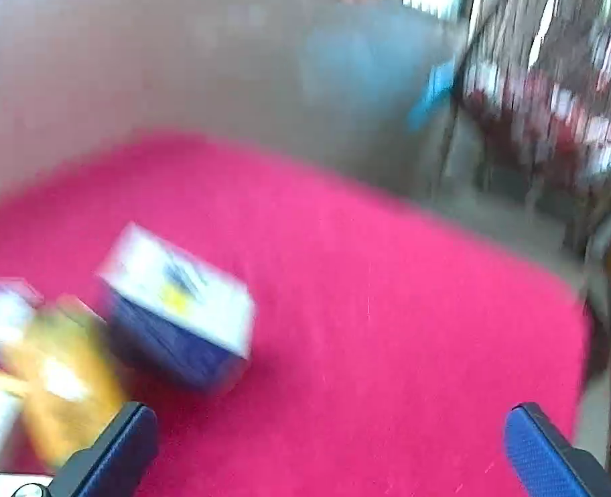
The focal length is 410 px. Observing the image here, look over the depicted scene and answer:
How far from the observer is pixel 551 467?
0.07 meters

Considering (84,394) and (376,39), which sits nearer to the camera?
(84,394)

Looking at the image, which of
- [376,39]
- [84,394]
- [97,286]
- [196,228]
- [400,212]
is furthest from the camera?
[376,39]

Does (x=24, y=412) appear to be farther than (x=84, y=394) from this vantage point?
Yes

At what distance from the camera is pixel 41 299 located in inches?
10.91

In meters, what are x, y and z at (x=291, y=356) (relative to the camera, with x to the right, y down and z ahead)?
(-0.010, 0.071, 0.267)

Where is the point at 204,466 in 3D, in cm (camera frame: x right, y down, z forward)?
(-5.6, 11.5, 19.5)

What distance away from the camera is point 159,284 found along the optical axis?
21.0 centimetres

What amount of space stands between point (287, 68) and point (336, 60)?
0.566 ft

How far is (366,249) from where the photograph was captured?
1.244 feet

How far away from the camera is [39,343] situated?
0.17 m

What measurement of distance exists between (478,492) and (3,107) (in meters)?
0.55

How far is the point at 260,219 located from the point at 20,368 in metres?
0.27

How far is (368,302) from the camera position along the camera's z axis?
1.050ft

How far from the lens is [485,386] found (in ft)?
0.85

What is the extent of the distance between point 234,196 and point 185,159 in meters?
0.12

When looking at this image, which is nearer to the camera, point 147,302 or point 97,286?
point 147,302

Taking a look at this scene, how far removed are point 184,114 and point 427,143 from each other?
115.9cm

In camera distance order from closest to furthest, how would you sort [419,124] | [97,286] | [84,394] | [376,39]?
[84,394], [97,286], [376,39], [419,124]

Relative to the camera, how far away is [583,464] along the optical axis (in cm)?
6.7

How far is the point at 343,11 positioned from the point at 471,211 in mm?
1005

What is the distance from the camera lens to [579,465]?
0.221 ft

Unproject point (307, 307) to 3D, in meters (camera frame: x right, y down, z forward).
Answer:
(0.002, 0.044, 0.308)
